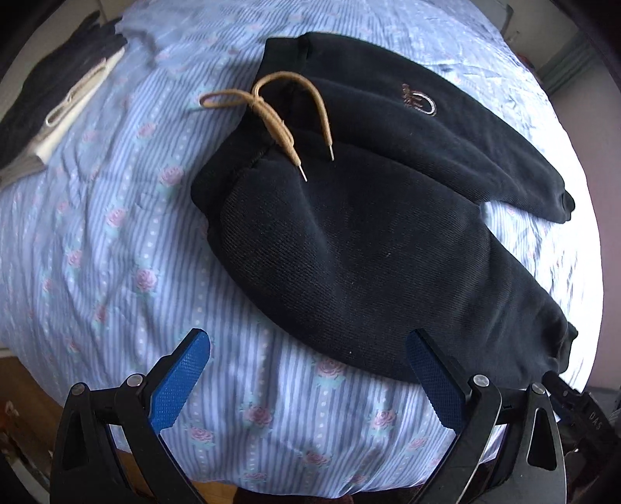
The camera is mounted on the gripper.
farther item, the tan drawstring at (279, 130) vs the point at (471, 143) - the point at (471, 143)
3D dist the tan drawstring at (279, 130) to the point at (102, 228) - 174 mm
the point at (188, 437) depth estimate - 144 mm
